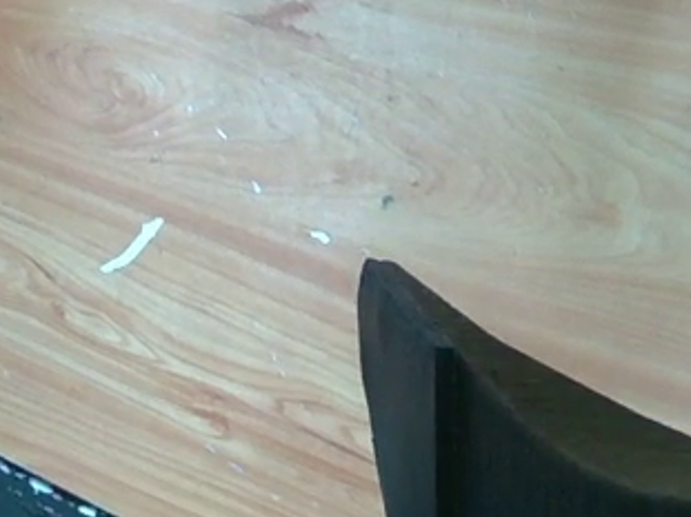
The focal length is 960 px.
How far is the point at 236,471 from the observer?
13.66 inches

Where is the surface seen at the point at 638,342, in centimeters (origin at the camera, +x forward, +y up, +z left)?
(28.7, -2.3, -8.1)

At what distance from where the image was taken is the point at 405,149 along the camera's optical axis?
0.293 m

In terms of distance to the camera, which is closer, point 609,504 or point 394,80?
point 609,504

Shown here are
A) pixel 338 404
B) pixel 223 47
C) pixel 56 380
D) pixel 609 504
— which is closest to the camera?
pixel 609 504

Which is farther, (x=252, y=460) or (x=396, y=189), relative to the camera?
(x=252, y=460)

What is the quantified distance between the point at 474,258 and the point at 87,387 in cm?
15.8

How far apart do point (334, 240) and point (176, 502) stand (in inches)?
4.87

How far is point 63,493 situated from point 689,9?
0.932 feet

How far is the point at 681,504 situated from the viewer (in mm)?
55

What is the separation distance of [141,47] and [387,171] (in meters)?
0.094

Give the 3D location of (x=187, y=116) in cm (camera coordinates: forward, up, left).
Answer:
(31.4, 4.8, 5.3)

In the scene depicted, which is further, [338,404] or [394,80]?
[338,404]

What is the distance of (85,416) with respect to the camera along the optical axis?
364mm

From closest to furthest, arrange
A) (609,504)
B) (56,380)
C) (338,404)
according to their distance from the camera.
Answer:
1. (609,504)
2. (338,404)
3. (56,380)

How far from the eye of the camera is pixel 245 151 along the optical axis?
1.019 ft

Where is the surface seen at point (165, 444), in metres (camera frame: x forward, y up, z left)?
(0.354, -0.068, 0.067)

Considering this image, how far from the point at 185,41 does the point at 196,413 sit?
0.436ft

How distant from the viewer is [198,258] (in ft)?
1.075

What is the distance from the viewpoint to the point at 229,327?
0.331m

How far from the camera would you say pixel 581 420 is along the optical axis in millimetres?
90

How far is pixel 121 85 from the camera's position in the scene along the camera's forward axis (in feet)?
1.046

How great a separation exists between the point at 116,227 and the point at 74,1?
0.267 feet
